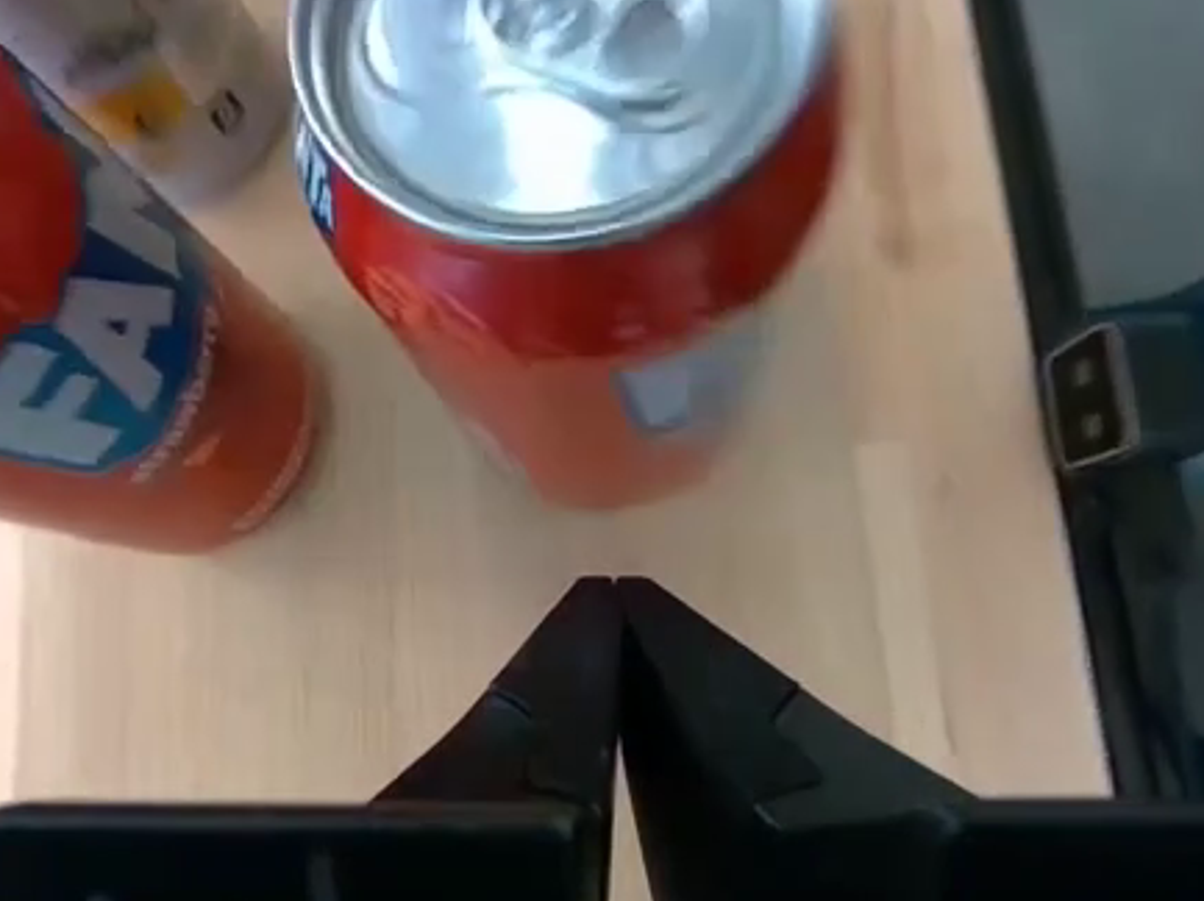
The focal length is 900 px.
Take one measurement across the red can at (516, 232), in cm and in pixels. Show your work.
True span ≈ 5.2 cm
Opposite edges: (321, 232), (807, 232)
Apparent span = 807 - 321 = 486 px
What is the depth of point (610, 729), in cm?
6.9
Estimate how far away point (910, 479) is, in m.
0.338
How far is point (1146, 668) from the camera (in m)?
0.311
